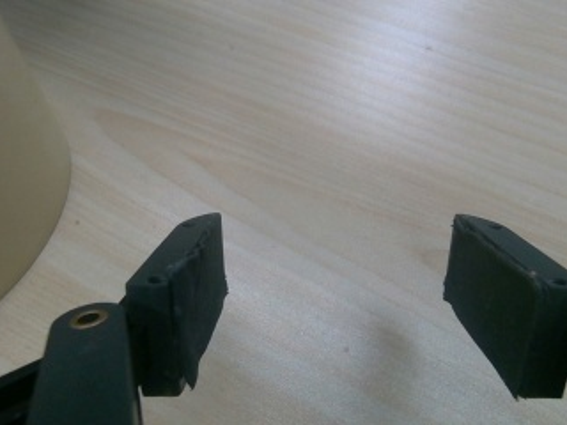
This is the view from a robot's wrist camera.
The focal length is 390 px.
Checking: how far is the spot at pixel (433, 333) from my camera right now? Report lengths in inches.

roughly 5.0 in

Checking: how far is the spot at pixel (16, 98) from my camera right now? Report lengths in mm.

roughly 120 mm

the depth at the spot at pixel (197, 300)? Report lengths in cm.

roughly 7.8 cm

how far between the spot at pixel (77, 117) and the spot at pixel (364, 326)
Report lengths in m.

roughly 0.145 m

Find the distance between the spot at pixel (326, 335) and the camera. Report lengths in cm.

roughly 12.5 cm

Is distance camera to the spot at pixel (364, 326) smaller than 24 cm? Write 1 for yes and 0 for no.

1

